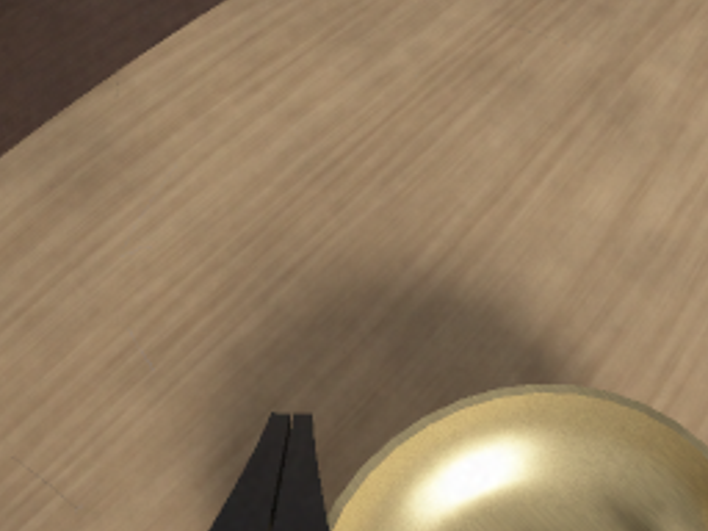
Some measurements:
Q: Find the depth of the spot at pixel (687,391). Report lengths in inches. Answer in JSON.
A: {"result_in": 8.9}
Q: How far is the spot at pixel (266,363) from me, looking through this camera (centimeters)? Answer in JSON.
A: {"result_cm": 24.1}
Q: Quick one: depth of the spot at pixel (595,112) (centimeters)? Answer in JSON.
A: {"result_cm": 30.2}
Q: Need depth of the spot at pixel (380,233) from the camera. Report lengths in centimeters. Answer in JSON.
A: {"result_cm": 26.9}
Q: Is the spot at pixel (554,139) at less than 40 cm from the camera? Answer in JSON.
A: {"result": true}
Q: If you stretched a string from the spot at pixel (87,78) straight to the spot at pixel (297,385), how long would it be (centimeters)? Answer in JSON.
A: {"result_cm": 136.1}
